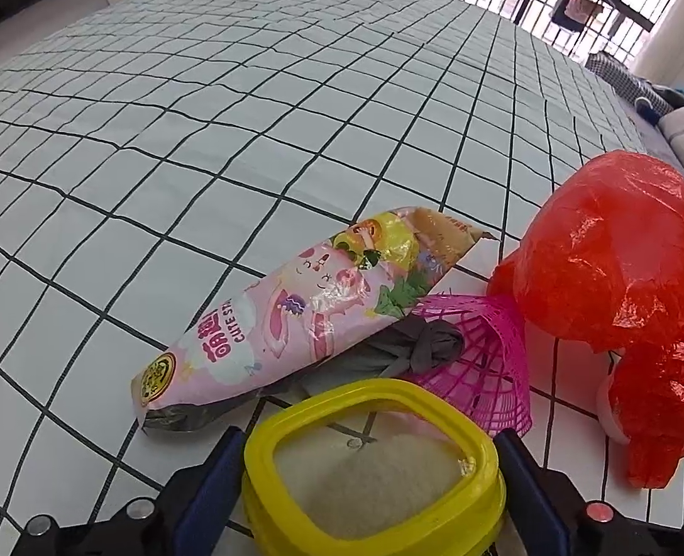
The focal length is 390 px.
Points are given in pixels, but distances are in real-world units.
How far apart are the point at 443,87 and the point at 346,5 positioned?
0.286 metres

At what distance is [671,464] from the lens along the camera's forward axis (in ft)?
0.358

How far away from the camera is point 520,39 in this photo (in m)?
0.608

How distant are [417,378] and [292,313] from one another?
0.059 m

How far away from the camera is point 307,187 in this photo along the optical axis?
0.204 meters

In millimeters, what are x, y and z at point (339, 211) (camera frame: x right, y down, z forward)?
(-2, -34, 196)

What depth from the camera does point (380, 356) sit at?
137 mm

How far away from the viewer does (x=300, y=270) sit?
12.3cm

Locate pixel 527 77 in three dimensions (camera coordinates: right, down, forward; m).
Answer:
(0.241, -0.283, 0.432)

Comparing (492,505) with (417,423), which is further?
(417,423)

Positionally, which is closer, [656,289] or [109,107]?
[656,289]

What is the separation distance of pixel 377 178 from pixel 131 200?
13.7 cm

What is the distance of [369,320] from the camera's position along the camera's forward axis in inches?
4.59

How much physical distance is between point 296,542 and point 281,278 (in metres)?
0.077

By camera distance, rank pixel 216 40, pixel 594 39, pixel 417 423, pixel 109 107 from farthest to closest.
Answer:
pixel 594 39 > pixel 216 40 > pixel 109 107 > pixel 417 423

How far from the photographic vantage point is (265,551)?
7.9cm

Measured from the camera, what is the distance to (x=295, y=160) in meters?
0.217

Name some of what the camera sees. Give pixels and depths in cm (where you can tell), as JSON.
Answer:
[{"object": "pink snack bag", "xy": [303, 314], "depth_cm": 11.4}, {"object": "checked table", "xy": [183, 131], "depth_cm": 22.1}, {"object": "red plastic bag", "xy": [617, 263], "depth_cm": 10.0}, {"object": "pink mesh net", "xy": [479, 351]}, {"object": "yellow-rimmed container", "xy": [372, 496], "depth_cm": 8.6}, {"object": "grey rag", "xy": [422, 345], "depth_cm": 13.7}]
